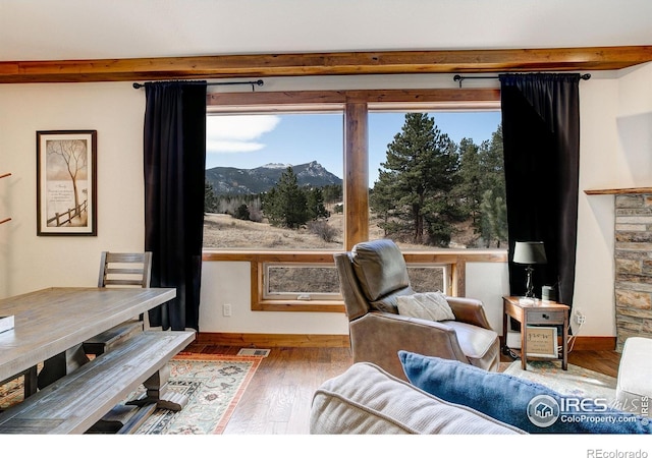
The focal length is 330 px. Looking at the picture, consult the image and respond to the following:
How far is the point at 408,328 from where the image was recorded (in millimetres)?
2096

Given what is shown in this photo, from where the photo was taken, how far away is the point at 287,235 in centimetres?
347

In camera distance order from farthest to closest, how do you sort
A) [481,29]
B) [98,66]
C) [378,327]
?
[98,66] > [481,29] > [378,327]

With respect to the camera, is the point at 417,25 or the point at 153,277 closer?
the point at 417,25

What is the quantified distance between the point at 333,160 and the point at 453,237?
4.84 ft

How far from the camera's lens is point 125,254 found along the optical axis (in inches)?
106

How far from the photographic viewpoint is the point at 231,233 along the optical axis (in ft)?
11.5

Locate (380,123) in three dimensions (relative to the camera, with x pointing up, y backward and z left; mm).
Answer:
(1083, -3383, -560)

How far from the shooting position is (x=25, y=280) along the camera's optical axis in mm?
3441

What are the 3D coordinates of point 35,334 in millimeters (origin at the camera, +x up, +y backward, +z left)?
(-491, -1533, 1354)

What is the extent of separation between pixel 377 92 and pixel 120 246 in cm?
303

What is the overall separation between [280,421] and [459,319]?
4.85 ft

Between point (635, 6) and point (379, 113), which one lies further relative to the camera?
point (379, 113)

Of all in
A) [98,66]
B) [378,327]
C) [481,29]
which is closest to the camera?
[378,327]

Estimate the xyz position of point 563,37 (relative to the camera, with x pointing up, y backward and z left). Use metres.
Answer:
(1.60, -2.74, -1.98)

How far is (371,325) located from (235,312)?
5.41 feet

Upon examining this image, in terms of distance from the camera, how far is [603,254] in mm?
3143

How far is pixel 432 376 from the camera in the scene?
741mm

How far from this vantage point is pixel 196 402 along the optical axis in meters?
2.25

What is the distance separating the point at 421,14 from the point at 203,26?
167 cm

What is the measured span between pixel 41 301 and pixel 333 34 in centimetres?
285

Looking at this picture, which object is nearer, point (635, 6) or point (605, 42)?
point (635, 6)

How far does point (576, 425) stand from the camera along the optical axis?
1.94 ft
